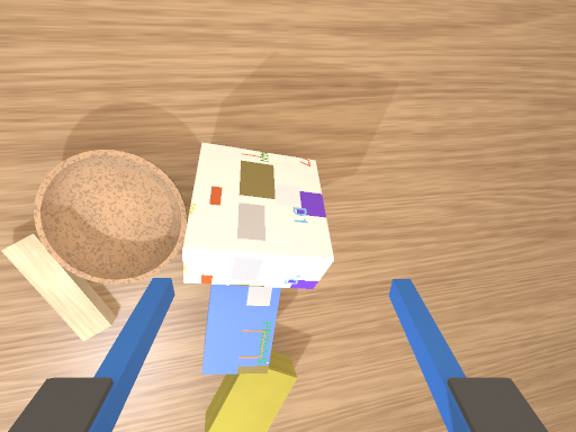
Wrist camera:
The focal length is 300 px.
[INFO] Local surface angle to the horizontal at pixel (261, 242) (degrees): 51
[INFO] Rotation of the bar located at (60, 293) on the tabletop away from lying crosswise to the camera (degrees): 62
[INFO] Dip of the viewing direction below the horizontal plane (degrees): 73
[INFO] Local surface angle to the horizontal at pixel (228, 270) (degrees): 39
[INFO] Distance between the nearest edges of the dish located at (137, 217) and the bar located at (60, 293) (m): 0.013
